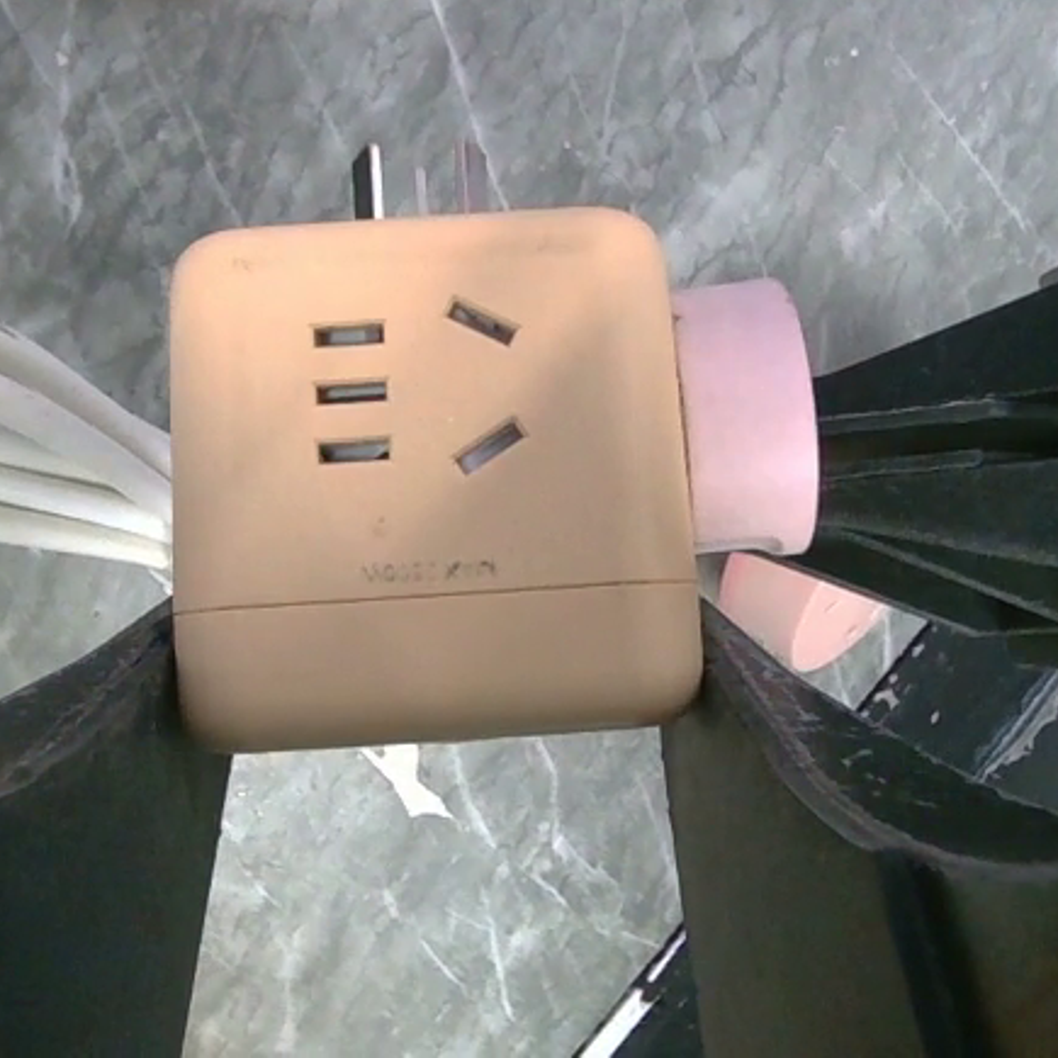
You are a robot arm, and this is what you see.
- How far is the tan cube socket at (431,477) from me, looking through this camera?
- roughly 11.0 centimetres
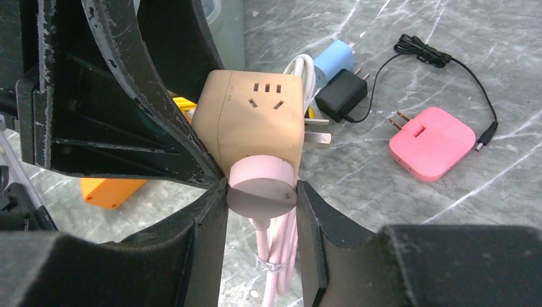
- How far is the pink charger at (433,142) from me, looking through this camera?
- roughly 26.0 centimetres
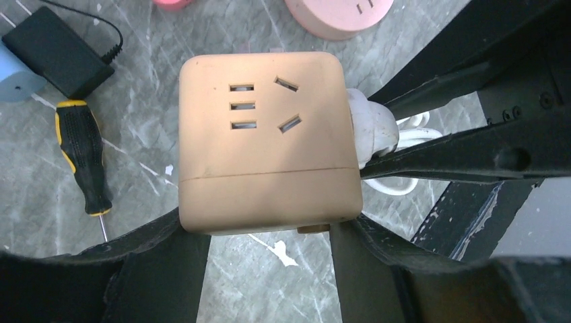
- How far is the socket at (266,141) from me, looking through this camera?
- roughly 8.9 centimetres
